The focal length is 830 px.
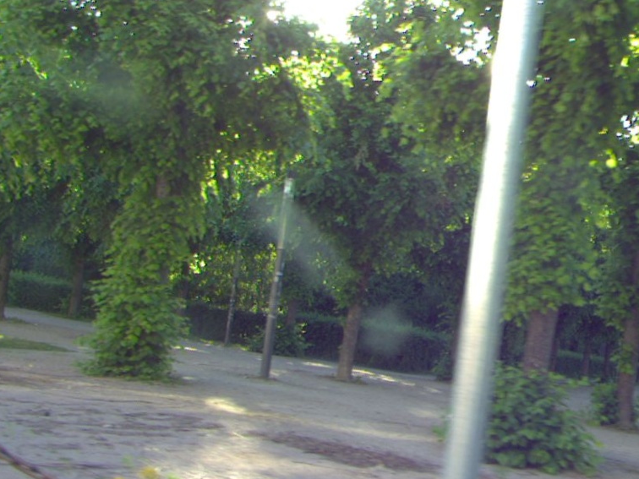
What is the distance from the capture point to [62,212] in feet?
89.3

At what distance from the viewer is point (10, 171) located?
1780cm

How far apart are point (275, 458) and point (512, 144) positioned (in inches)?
185

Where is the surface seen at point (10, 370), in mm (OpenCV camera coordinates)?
(-4381, 1868, 13061)

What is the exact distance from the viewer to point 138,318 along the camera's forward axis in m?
13.2

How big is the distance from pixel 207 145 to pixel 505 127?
11.1m

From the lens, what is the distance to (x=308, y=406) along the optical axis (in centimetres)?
1255

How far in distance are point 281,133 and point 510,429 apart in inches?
256

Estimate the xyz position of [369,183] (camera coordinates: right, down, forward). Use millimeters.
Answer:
(1198, -1227, 19671)

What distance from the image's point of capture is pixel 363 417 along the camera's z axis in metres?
11.9

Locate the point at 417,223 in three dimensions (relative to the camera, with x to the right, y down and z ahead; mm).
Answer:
(2199, -362, 18794)

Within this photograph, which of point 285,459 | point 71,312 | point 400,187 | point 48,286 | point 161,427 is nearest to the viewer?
point 285,459

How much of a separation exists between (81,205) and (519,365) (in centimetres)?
1711

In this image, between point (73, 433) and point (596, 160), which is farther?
point (596, 160)

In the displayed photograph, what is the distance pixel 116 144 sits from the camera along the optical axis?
13636 millimetres

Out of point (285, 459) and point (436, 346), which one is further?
point (436, 346)

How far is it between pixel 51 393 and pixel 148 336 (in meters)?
3.41

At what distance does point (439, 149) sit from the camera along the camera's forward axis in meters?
12.0

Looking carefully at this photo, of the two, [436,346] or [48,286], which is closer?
[436,346]

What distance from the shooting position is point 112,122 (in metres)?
13.1

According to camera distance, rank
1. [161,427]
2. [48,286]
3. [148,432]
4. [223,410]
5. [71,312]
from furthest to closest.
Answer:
[48,286] → [71,312] → [223,410] → [161,427] → [148,432]

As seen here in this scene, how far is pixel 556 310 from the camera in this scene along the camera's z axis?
31.0 ft

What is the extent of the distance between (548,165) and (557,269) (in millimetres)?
1197
